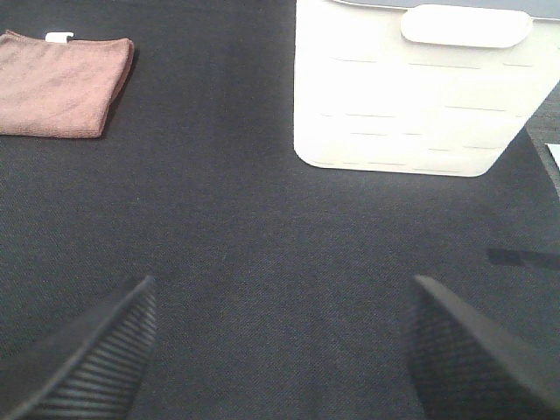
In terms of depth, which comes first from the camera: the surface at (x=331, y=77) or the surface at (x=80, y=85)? The surface at (x=331, y=77)
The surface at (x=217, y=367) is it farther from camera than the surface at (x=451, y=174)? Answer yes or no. No
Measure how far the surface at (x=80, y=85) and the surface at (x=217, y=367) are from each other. ~36.7 cm
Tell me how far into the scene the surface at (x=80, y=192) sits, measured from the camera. ~43.4 cm
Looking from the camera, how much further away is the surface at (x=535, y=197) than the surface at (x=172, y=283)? ~8.5 cm
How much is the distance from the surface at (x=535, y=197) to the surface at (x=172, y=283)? ~37.7 cm
